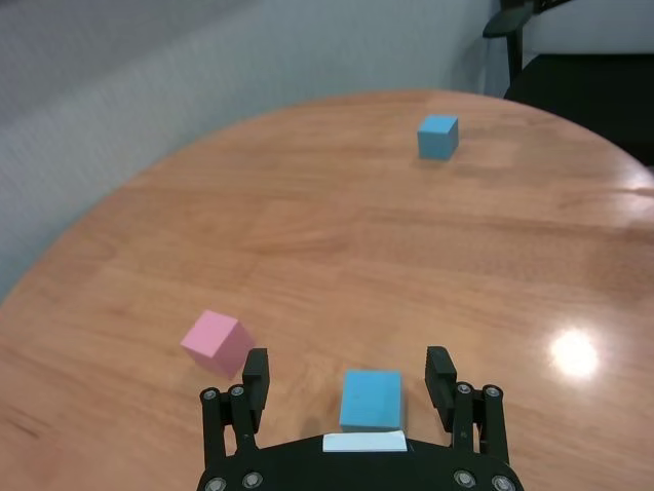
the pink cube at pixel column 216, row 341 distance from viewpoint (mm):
256
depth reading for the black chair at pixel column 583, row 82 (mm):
1041
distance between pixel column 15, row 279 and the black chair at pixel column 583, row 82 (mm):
1264
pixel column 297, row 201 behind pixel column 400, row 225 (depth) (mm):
59
